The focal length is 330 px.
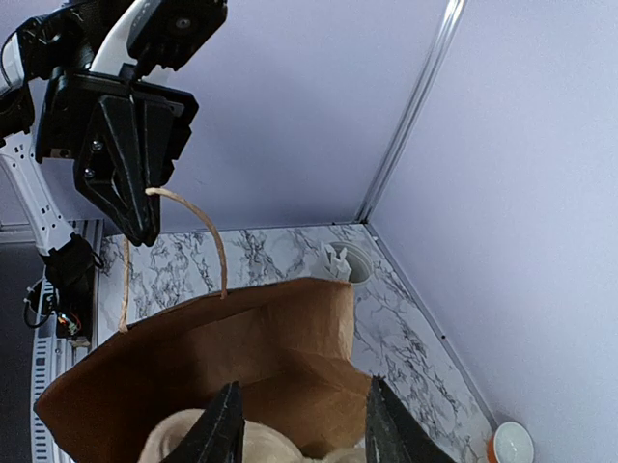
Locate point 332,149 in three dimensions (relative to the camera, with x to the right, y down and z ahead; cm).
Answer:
(8.0, -19.8, 81.9)

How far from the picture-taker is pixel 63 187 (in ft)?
2.01

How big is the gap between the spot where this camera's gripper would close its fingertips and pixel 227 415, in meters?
0.03

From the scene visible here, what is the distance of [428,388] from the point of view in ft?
1.97

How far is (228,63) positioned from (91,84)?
497mm

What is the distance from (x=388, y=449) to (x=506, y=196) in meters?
0.66

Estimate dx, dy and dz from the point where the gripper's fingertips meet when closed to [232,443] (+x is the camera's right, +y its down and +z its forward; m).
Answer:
(-0.020, 0.006, -0.017)

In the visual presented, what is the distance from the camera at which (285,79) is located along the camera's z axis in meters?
0.65

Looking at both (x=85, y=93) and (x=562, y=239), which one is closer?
(x=85, y=93)

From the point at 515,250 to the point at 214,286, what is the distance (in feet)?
2.02

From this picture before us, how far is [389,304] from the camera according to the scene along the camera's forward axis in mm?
756

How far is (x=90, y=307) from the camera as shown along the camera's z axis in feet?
1.74

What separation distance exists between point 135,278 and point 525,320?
79.1 cm

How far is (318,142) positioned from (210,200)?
0.30 meters

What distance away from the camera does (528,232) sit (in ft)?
1.77

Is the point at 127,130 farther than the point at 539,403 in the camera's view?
No

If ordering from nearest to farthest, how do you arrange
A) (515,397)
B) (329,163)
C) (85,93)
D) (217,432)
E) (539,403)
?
(217,432) → (85,93) → (539,403) → (515,397) → (329,163)

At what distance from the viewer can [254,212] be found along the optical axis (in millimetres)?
862

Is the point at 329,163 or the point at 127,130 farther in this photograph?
the point at 329,163

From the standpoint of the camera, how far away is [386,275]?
0.83m

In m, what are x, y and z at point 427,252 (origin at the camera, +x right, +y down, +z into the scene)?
(0.317, 0.059, 0.795)

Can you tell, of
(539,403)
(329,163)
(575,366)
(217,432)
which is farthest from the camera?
(329,163)

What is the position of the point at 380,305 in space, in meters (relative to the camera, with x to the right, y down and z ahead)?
(0.186, 0.178, 0.748)

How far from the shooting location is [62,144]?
0.16 metres

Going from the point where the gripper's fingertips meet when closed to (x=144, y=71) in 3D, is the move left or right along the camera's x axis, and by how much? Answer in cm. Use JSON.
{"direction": "left", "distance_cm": 8.6}

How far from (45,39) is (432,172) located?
2.594ft

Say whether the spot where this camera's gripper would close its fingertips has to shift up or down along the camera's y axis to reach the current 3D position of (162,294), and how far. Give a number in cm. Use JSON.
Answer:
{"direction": "down", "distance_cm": 7.8}
